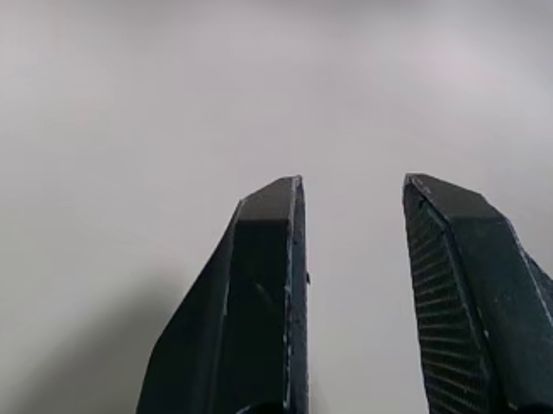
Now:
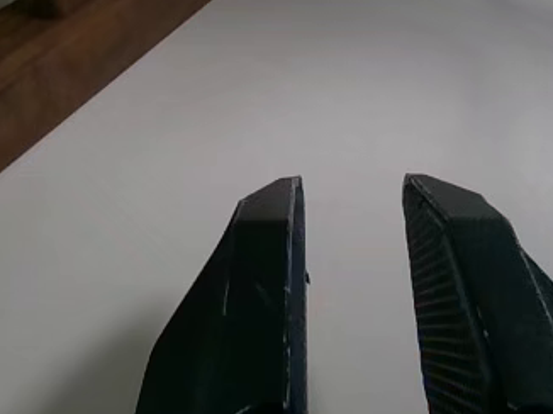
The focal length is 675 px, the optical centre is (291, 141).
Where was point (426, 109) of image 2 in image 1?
[204, 85]
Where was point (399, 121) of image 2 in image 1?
[171, 98]
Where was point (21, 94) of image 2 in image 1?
out of view
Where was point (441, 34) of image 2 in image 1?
[232, 4]
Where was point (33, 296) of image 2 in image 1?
out of view
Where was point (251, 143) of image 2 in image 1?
out of view
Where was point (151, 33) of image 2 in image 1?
out of view
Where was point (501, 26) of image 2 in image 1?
out of view
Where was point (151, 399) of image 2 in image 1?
on the gripper
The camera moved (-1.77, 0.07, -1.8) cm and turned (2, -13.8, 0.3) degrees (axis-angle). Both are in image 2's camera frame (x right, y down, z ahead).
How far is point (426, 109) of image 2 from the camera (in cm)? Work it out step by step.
Match in image 1: (204, 85)
Lens distortion: small
With the camera's turn undone = (204, 85) rotated by (-2, 13.8, -0.3) degrees = (367, 109)
Parallax in x = 367 − 426 = -59 px
Pixels from centre = 367 − 291 = 76 px
Depth = (focal length × move right − pixels from centre × move ahead) / parallax = (675 × (-1.77) − 76 × (-1.8)) / (-59) = (-1194.75 − (-136.8)) / (-59) = -1057.95 / (-59) = 17.9 cm
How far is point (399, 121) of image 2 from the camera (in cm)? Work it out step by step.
Match in image 1: (171, 98)
Lens distortion: small
With the camera's turn undone = (171, 98) rotated by (-2, 13.8, -0.3) degrees = (335, 122)
Parallax in x = 335 − 399 = -64 px
Pixels from centre = 335 − 291 = 44 px
Depth = (focal length × move right − pixels from centre × move ahead) / parallax = (675 × (-1.77) − 44 × (-1.8)) / (-64) = (-1194.75 − (-79.2)) / (-64) = -1115.55 / (-64) = 17.4 cm
